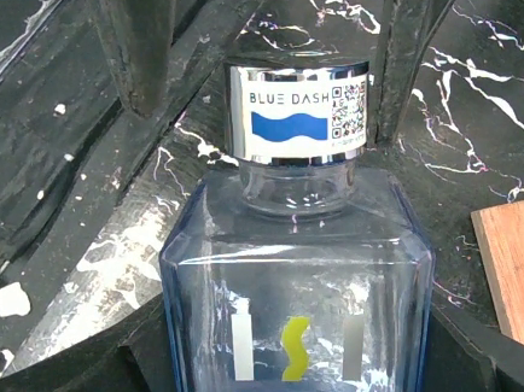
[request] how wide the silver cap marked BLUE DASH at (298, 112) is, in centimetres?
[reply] 2.0 cm
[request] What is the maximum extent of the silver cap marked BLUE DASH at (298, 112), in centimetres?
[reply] 3.0 cm
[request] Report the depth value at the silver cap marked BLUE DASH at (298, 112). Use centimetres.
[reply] 10.9 cm
